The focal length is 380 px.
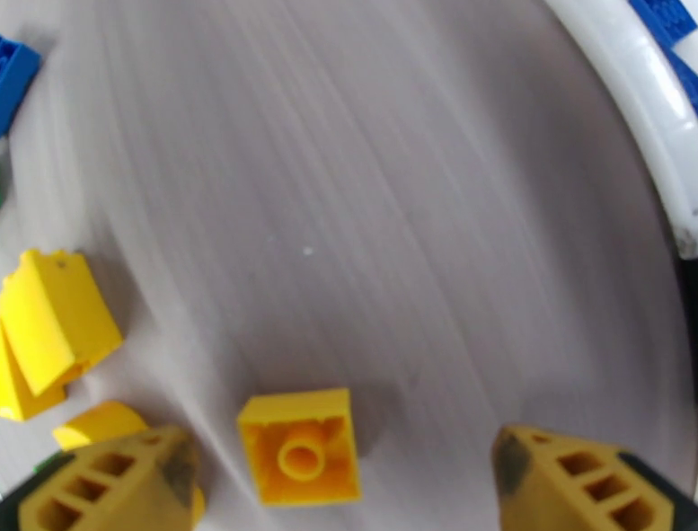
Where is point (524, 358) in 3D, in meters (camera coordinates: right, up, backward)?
(0.061, -0.032, -0.118)

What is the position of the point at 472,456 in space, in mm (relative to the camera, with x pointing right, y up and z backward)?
(45, -70, -118)

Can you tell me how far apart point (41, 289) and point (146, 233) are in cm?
4.4

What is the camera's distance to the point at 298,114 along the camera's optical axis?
115 millimetres

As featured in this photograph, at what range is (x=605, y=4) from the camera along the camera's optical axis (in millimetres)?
76

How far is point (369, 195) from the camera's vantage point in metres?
0.12

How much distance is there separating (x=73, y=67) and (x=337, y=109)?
12.9cm

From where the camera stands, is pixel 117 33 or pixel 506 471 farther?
pixel 117 33

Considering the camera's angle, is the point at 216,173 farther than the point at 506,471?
Yes

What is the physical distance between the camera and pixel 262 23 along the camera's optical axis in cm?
11.4

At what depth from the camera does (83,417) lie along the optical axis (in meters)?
0.10

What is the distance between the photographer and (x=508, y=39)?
0.377 feet

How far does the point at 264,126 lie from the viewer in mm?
115

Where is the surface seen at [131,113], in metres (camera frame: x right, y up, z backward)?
(-0.083, 0.057, -0.115)

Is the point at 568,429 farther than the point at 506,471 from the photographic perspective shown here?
Yes

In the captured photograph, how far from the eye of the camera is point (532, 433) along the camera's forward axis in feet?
0.26

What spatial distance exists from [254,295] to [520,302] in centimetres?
8.8

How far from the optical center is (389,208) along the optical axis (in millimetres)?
116

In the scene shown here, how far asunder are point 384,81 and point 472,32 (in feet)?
0.14

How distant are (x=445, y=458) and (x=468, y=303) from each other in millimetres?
57
